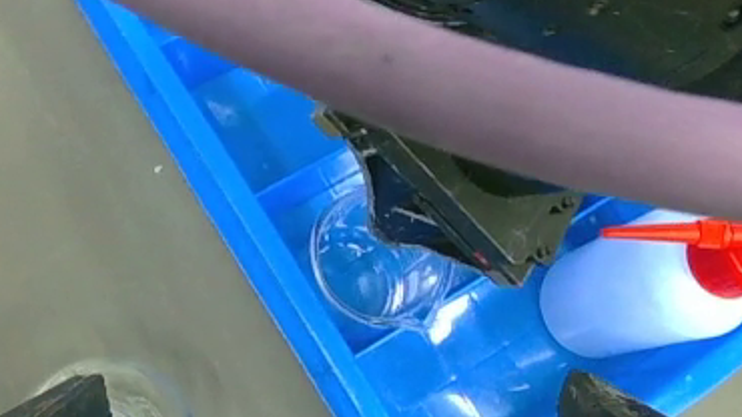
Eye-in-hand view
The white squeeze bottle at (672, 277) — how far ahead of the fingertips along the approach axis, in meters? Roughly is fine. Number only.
0.12
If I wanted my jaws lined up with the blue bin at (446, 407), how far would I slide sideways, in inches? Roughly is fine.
2 right
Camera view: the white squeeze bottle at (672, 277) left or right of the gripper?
right
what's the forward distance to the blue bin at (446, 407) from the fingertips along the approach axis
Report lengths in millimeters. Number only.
131
